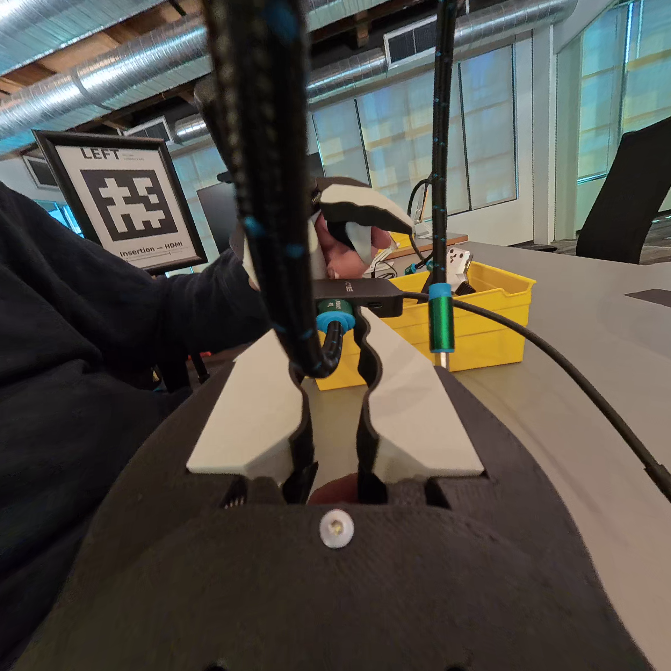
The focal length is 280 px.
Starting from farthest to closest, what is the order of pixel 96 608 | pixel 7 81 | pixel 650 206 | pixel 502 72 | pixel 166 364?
pixel 502 72 > pixel 7 81 > pixel 650 206 > pixel 166 364 > pixel 96 608

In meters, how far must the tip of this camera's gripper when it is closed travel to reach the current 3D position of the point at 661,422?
0.28

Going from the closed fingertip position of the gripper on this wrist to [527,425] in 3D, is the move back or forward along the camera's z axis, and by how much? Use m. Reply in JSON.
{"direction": "forward", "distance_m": 0.103}

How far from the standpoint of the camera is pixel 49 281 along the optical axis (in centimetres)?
29.6

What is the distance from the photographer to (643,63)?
12.398 feet

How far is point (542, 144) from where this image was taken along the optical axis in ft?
13.30

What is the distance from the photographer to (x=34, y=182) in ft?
13.16

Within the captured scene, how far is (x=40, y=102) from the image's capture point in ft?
9.25

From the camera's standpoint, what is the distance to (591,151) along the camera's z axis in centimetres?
416.4

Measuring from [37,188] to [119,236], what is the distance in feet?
17.83

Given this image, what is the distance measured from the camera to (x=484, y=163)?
4.45 m

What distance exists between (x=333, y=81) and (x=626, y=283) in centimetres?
457.0

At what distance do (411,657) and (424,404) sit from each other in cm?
5.0

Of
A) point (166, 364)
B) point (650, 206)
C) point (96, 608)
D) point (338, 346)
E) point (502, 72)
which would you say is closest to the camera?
point (96, 608)

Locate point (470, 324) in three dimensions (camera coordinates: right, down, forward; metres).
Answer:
(0.160, -0.013, 0.334)

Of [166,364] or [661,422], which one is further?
[166,364]

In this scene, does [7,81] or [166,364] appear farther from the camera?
[7,81]

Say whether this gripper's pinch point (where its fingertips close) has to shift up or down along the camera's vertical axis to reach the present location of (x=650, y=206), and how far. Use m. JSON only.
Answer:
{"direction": "up", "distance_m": 0.350}

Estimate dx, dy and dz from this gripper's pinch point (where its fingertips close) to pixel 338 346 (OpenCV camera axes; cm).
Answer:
(0.1, 1.9, -4.5)

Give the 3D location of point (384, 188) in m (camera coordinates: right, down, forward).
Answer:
(0.788, -2.375, 4.549)

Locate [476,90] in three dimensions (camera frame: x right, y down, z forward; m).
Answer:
(2.062, -3.588, 4.126)

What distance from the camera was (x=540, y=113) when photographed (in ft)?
13.03

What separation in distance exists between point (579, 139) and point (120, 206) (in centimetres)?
592.4

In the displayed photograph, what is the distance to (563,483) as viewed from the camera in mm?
198

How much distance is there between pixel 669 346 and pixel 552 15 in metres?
5.32

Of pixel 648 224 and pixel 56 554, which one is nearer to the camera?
pixel 56 554

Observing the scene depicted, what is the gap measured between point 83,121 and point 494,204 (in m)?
5.59
